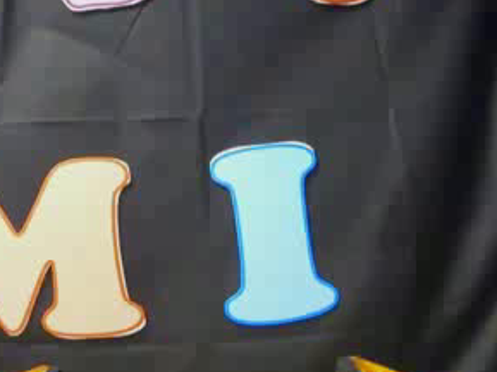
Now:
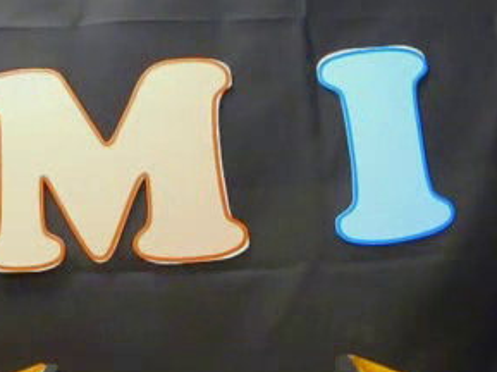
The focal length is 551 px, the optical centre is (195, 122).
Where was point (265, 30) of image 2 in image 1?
[164, 128]
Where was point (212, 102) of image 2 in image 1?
[111, 198]
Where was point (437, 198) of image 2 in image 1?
[322, 284]
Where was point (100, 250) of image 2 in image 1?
[13, 325]
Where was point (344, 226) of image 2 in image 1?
[233, 309]
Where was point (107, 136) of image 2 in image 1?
[18, 228]
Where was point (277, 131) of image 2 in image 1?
[171, 224]
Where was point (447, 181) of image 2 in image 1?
[332, 268]
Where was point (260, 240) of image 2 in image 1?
[155, 320]
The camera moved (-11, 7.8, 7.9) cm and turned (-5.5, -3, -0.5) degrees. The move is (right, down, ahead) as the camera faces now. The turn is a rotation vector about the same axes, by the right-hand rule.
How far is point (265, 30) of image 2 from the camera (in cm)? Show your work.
In image 1: (164, 128)
Lens distortion: too large to triangulate
Depth by eye ≈ 79.3 cm
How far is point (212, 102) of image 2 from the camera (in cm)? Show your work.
In image 1: (111, 198)
Lens distortion: too large to triangulate
Depth by eye ≈ 76.8 cm
